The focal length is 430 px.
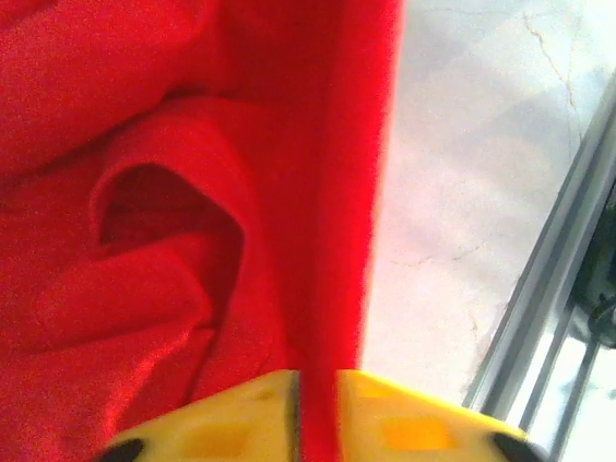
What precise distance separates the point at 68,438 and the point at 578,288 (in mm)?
294

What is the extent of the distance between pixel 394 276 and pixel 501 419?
104 mm

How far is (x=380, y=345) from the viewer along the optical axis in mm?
212

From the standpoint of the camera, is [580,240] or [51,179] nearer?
[51,179]

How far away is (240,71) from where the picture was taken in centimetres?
19.1

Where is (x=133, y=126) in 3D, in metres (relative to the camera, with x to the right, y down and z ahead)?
(-0.067, -0.040, 0.166)

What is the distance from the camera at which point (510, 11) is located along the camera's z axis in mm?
303

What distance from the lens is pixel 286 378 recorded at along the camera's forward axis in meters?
0.085

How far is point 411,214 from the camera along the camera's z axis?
0.769 ft

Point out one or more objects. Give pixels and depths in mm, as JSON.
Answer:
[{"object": "aluminium rail", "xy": [551, 267], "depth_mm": 275}, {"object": "t-shirt", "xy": [126, 245], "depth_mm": 169}]

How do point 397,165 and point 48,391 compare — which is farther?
point 397,165

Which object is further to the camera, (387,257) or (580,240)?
(580,240)

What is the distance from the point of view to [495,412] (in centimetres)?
23.5

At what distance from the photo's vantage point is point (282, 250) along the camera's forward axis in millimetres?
189

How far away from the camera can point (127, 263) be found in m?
0.160

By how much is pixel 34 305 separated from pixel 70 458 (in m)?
0.053

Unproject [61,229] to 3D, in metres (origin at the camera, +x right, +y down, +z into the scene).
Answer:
(-0.094, 0.000, 0.163)

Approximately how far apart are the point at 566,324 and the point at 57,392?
0.281 meters
